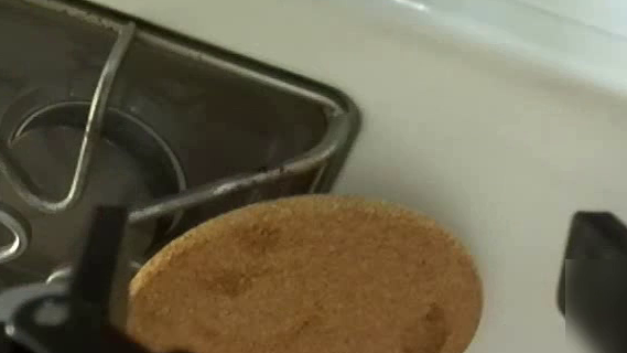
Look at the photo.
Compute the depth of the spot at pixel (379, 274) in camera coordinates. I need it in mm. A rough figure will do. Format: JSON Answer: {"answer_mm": 408}
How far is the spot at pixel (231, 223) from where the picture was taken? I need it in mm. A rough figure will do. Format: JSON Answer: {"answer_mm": 386}
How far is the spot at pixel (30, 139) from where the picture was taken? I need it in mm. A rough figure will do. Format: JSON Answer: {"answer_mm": 388}
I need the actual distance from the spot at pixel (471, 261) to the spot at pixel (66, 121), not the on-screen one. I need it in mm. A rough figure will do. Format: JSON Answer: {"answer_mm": 206}
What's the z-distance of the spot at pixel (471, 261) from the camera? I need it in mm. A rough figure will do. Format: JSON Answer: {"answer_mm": 404}
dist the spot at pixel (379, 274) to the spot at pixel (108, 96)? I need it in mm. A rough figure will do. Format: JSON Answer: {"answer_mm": 158}
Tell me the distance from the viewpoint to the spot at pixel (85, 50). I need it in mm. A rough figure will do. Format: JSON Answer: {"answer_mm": 356}
